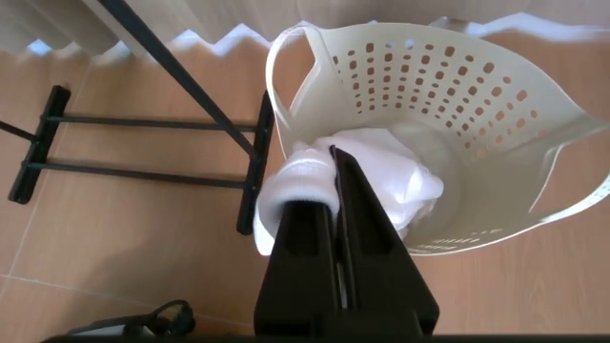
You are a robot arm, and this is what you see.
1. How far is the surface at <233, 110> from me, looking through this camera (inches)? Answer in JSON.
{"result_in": 36.6}
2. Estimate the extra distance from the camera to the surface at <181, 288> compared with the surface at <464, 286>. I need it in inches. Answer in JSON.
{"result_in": 4.7}
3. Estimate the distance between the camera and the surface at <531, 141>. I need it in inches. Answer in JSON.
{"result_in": 19.5}
